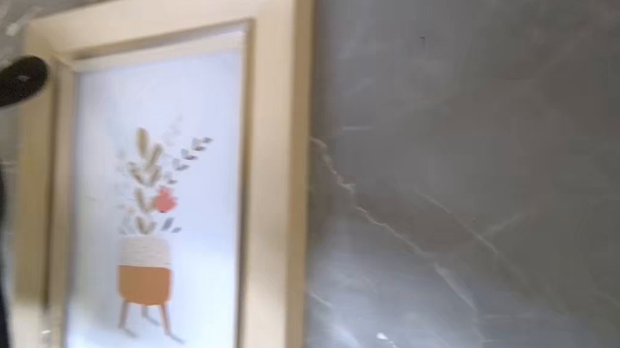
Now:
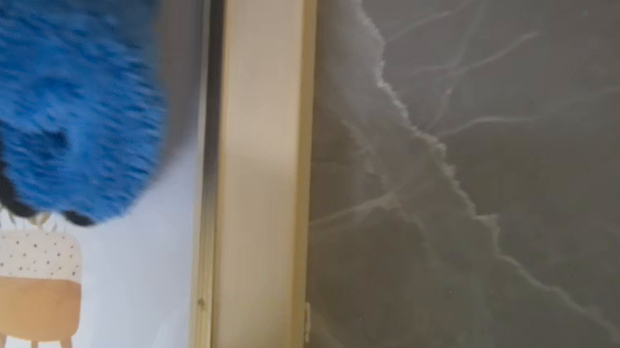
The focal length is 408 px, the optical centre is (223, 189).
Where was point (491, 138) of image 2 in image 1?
[355, 147]
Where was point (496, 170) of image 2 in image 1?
[358, 165]
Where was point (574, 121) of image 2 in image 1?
[398, 136]
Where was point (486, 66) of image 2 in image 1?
[352, 107]
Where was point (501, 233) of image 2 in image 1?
[361, 200]
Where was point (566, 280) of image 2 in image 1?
[395, 225]
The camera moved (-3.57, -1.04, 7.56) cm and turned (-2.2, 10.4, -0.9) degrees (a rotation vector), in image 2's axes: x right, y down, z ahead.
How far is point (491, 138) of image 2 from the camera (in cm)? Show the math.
In image 1: (355, 147)
Lens distortion: small
Without the rotation = (355, 147) rotated by (2.2, -10.4, 0.9) degrees = (278, 135)
Shift in x = 278 − 491 = -213 px
Pixels from centre = 278 − 223 = 55 px
Depth = (focal length × move right − pixels from centre × move ahead) ÷ shift = (408 × (-3.57) − 55 × 7.56) ÷ (-213) = (-1456.56 − 415.8) ÷ (-213) = -1872.36 ÷ (-213) = 8.8 cm
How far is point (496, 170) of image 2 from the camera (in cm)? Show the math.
In image 1: (358, 165)
Lens distortion: small
Without the rotation = (358, 165) rotated by (2.2, -10.4, 0.9) degrees = (280, 152)
Shift in x = 280 − 496 = -216 px
Pixels from centre = 280 − 223 = 57 px
Depth = (focal length × move right − pixels from centre × move ahead) ÷ shift = (408 × (-3.57) − 57 × 7.56) ÷ (-216) = (-1456.56 − 430.92) ÷ (-216) = -1887.48 ÷ (-216) = 8.7 cm
